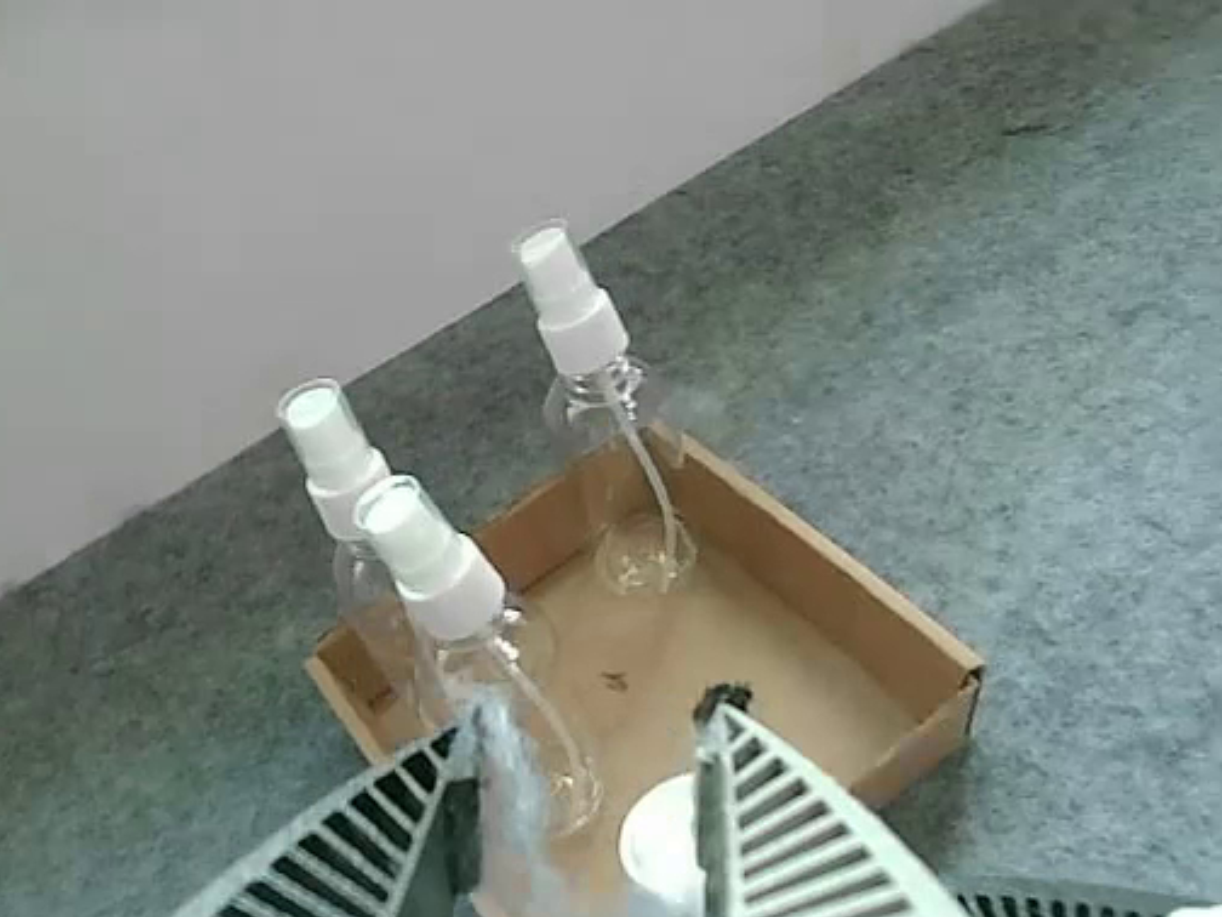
<question>From the image, estimate how long the white cap located at column 585, row 333 really is.</question>
<answer>Around 43 mm.</answer>
<question>What would you say the width of the white cap located at column 585, row 333 is?</question>
<answer>Around 18 mm.</answer>
<question>I'd like to know the width of the cylindrical cap located at column 449, row 583.</question>
<answer>Around 20 mm.</answer>
<question>how far is the cardboard box located at column 869, row 690 from the white cap located at column 585, row 333 in real life</question>
<answer>Around 148 mm.</answer>
